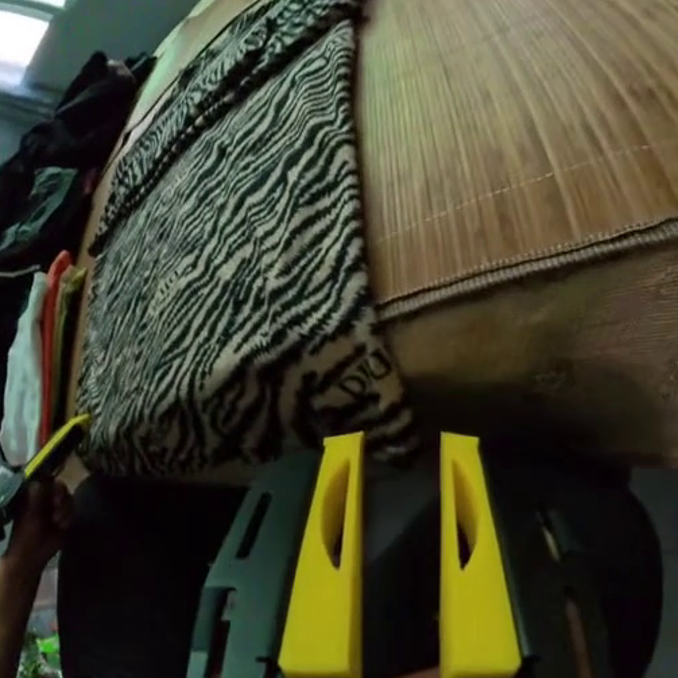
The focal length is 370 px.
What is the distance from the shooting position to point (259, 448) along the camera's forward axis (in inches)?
10.87

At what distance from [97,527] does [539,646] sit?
0.598 metres

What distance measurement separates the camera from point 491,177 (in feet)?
0.522

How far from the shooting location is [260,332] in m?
0.228

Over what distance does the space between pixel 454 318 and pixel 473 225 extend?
43 mm

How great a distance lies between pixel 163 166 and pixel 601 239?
0.535 metres

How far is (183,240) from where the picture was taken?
352 mm

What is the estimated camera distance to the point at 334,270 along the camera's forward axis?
0.649 feet

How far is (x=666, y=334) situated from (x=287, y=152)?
26.5 centimetres

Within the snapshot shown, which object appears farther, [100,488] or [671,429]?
[100,488]

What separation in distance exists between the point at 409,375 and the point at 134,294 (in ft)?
1.261

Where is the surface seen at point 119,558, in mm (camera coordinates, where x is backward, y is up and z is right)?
(-417, -273, -324)

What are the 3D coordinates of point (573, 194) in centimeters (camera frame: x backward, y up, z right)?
(-13.0, 6.4, 8.9)

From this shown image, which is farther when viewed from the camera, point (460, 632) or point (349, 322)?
point (349, 322)

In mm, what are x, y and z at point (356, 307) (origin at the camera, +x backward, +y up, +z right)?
(-181, 15, 8)

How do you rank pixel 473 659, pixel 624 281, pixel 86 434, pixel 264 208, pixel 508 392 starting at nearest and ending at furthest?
pixel 473 659 < pixel 624 281 < pixel 508 392 < pixel 264 208 < pixel 86 434

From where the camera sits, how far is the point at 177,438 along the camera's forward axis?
0.323m

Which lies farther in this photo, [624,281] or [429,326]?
[429,326]

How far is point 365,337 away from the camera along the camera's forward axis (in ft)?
0.584

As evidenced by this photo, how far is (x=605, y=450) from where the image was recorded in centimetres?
16.3

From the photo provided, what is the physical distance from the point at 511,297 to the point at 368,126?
160mm

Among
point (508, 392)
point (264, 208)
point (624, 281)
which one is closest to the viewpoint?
point (624, 281)

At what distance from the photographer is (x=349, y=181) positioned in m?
0.211
